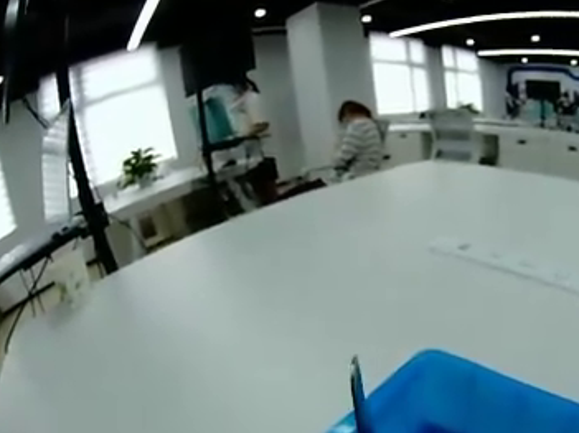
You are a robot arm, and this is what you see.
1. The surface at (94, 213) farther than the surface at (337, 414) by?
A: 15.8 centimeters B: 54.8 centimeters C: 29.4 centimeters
B
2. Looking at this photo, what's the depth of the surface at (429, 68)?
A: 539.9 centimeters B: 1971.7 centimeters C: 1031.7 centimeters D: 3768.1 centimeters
A
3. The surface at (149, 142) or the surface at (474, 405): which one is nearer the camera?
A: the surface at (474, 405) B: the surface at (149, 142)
A
